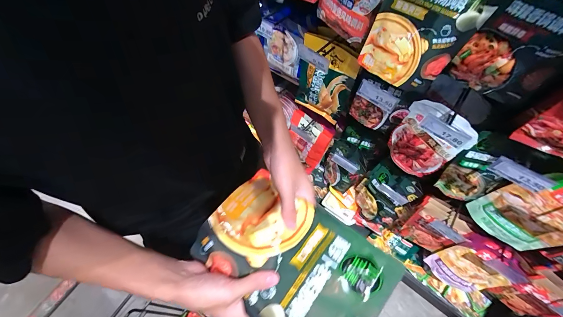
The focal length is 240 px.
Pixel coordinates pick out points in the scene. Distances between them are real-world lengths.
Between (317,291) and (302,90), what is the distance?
737 mm

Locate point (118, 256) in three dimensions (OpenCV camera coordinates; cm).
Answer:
(-21.0, 12.6, 30.9)

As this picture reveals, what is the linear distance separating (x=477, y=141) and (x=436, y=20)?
0.32m

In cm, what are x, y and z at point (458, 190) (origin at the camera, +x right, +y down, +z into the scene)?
(54.2, 9.8, 73.8)

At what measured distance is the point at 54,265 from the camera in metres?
0.28

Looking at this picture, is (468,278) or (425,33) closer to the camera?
(425,33)

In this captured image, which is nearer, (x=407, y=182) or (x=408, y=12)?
(x=408, y=12)

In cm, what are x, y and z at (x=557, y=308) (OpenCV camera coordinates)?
(85.2, 46.4, 74.5)

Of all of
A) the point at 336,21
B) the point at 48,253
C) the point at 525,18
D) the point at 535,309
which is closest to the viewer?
the point at 48,253

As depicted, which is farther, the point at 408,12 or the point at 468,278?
the point at 468,278

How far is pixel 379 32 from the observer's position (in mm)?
525

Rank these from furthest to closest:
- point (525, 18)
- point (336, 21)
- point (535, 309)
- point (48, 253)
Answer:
point (535, 309) → point (336, 21) → point (525, 18) → point (48, 253)

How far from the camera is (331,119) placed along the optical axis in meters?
0.91

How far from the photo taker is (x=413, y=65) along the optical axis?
20.32 inches

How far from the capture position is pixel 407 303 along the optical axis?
3.819 ft

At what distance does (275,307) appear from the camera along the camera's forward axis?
1.042 ft

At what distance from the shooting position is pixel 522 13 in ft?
1.35

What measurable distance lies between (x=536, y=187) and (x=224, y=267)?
0.64m

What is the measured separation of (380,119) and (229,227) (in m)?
0.67

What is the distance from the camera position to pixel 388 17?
49.1 cm

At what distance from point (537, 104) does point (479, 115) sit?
17.1 centimetres

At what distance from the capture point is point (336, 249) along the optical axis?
13.32 inches

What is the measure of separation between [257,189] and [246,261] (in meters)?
0.11
